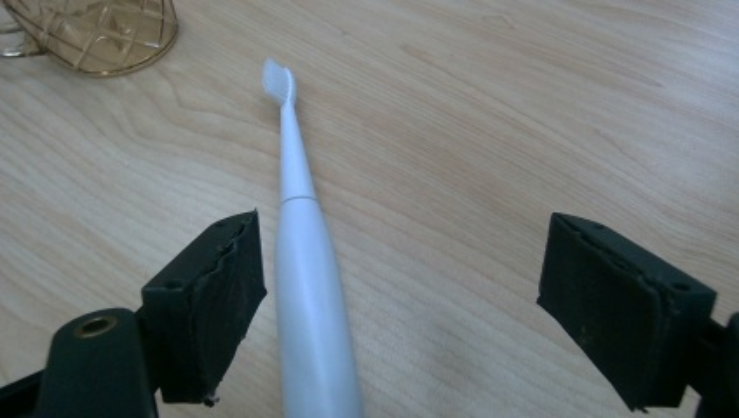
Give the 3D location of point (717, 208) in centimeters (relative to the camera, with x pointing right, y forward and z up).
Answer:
(16.6, 18.0, 0.0)

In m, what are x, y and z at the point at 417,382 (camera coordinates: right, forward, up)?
(0.017, 0.136, -0.063)

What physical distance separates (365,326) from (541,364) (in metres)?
0.068

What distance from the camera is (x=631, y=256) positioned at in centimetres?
7.2

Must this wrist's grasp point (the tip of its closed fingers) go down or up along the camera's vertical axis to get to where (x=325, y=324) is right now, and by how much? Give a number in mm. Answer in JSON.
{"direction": "down", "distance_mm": 34}

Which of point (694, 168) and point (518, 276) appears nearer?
point (518, 276)

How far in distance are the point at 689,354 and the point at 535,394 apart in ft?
0.280

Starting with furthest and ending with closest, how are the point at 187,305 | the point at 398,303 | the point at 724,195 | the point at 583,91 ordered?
the point at 583,91 → the point at 724,195 → the point at 398,303 → the point at 187,305

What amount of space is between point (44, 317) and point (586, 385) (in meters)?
0.203

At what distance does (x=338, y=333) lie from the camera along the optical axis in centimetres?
13.4

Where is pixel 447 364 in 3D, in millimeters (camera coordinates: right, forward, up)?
(29, 139, -58)

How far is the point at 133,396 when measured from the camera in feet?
0.164

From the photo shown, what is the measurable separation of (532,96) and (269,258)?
0.165 m

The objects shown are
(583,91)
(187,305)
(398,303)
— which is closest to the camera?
(187,305)

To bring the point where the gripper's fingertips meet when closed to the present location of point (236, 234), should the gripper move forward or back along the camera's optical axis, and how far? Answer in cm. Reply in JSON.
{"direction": "back", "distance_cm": 2.9}

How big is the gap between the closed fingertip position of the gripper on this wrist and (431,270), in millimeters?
52

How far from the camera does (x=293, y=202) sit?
0.160m

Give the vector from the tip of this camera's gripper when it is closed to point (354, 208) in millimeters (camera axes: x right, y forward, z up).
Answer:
(-15, 58, 7)

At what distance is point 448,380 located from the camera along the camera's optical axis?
137 mm

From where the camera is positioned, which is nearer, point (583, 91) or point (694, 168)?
point (694, 168)

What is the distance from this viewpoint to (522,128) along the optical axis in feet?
0.649

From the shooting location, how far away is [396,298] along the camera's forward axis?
151 mm

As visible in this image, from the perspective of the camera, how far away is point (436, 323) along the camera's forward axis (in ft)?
0.482

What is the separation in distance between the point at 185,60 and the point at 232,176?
87 mm

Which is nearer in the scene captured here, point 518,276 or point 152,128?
point 518,276

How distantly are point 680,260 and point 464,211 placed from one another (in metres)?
0.096

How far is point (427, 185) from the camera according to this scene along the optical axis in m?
0.178
